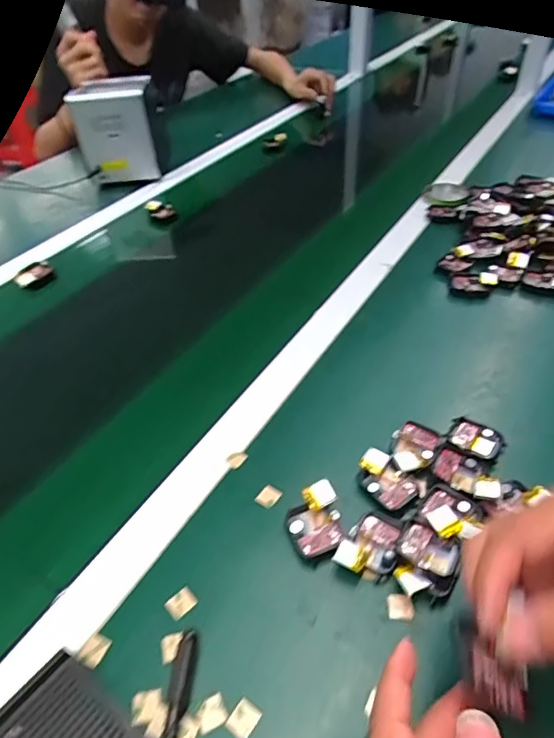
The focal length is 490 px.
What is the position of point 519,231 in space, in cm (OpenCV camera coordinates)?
(32.6, -18.4, 65.3)

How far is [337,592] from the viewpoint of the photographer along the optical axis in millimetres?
351

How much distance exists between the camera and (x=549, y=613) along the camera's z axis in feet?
0.769

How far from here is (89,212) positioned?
36.02 inches

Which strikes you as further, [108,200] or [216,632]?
[108,200]

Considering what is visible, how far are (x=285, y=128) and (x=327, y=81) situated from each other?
0.211 metres

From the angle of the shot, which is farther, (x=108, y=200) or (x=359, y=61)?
(x=359, y=61)

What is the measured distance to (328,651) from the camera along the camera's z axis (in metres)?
0.322

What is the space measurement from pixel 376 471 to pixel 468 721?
22.6 cm

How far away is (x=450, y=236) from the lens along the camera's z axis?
2.208 ft

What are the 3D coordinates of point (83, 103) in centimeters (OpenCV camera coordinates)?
(-31.9, -43.8, 80.1)

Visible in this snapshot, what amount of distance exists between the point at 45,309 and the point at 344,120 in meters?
1.130

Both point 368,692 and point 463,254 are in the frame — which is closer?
point 368,692

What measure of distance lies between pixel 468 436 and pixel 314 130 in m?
1.020

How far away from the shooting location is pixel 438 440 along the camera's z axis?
434 millimetres

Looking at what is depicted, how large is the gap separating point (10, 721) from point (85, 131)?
84.1 centimetres

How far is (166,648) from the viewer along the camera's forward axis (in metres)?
0.326

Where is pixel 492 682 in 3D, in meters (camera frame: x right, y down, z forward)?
(0.104, 0.151, 0.234)

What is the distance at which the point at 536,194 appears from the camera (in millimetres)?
714

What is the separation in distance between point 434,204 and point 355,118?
0.870 meters

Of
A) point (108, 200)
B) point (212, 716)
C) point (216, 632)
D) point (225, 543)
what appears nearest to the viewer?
point (212, 716)

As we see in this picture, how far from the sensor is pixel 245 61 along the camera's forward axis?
4.387ft

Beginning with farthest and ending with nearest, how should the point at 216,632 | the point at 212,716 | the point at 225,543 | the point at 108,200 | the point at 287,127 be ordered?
the point at 287,127 → the point at 108,200 → the point at 225,543 → the point at 216,632 → the point at 212,716
